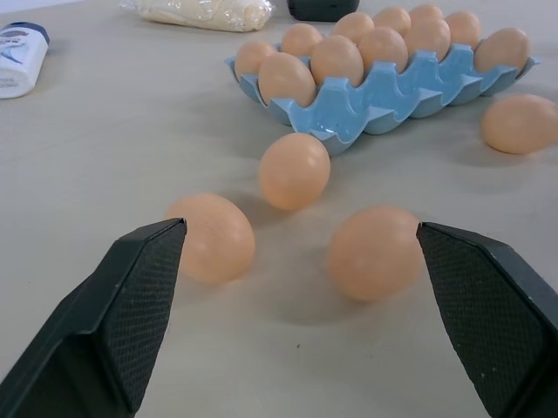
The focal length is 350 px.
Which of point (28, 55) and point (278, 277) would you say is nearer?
point (278, 277)

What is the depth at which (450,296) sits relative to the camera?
84 mm

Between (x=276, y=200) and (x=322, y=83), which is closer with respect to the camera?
(x=276, y=200)

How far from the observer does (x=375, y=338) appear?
0.450ft

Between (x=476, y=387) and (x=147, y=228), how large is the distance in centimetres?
8.4

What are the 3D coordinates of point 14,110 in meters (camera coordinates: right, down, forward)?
(-0.226, -0.086, 0.291)

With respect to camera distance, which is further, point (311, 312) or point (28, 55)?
point (28, 55)

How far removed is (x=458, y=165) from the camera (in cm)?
22.5

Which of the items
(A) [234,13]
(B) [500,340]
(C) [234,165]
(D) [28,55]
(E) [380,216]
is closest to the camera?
(B) [500,340]

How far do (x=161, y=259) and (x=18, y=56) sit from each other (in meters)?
0.337

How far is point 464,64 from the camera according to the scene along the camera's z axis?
0.927 ft

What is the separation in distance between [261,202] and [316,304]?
72 mm

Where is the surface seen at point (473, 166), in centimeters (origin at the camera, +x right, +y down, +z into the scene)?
(13.0, -2.9, 22.4)

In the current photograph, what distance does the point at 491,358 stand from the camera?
69mm

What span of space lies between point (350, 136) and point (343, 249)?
0.331ft

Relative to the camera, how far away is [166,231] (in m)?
0.087

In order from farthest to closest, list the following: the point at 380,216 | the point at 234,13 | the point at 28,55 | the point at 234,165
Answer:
the point at 234,13
the point at 28,55
the point at 234,165
the point at 380,216

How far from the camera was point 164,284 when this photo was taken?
0.083 meters

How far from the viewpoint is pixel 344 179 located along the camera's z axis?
215 millimetres

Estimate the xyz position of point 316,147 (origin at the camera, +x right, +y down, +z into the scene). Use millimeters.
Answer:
(20, -33, 181)

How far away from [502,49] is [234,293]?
29.2 cm

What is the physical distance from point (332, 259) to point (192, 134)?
157 millimetres

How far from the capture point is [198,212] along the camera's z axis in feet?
0.485
